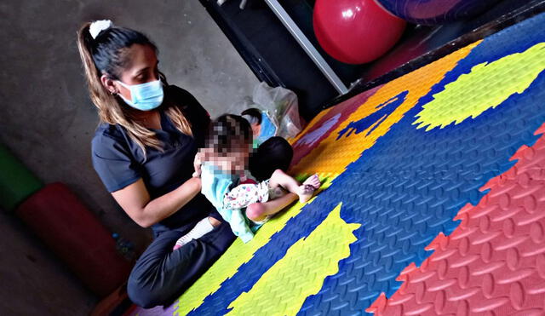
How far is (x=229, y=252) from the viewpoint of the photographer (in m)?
1.60

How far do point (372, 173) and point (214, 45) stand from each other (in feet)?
7.63

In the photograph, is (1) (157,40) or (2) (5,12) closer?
(2) (5,12)

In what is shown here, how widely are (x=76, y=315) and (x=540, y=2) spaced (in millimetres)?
2762

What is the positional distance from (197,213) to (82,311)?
124 cm

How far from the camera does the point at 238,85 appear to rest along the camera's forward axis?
10.5 ft

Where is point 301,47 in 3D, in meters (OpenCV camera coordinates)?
(0.23, -0.86, 2.89)

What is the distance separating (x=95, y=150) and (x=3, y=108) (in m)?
1.50

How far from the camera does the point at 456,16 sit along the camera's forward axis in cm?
183

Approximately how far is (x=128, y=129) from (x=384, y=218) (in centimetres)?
106

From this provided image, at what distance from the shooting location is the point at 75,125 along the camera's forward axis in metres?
2.67

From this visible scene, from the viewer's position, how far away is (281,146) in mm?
1783

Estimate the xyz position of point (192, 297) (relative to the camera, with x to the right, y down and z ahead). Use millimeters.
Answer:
(-315, 553, 1466)

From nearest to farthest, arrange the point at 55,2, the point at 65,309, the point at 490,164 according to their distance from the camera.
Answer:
the point at 490,164 → the point at 65,309 → the point at 55,2

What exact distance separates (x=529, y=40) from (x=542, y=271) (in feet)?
3.13

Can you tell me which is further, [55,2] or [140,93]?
[55,2]

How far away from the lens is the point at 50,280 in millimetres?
2221

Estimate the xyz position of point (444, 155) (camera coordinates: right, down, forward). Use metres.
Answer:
(0.42, -0.01, 0.91)

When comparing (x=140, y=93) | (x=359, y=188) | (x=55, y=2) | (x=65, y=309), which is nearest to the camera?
(x=359, y=188)

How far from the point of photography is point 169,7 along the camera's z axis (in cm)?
295

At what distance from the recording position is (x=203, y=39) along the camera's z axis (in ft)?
10.0

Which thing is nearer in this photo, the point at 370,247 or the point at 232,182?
the point at 370,247

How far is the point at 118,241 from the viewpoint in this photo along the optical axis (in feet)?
8.64
